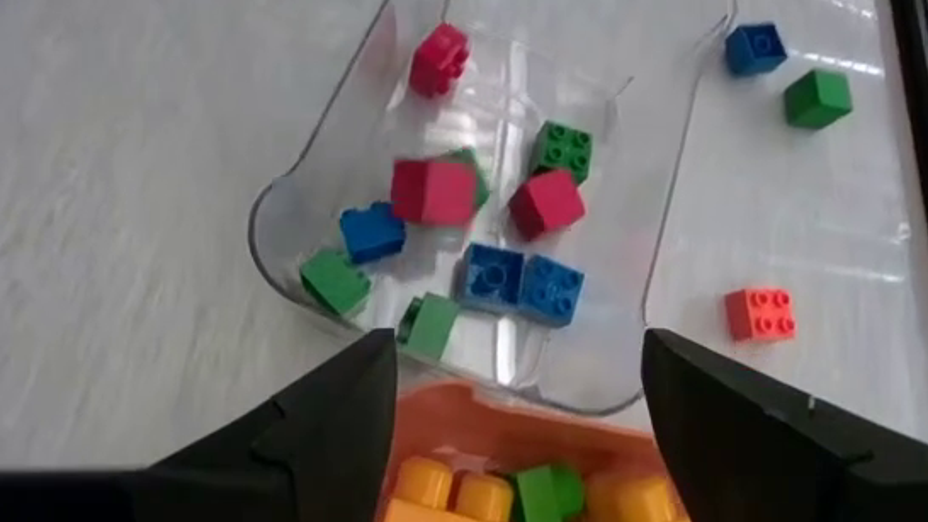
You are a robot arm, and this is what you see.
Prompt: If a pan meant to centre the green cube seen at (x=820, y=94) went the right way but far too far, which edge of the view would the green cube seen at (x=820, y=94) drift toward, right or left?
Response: left

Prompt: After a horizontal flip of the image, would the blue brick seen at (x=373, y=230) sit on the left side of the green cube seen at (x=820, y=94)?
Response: no

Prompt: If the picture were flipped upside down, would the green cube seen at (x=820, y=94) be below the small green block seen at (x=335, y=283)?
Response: yes

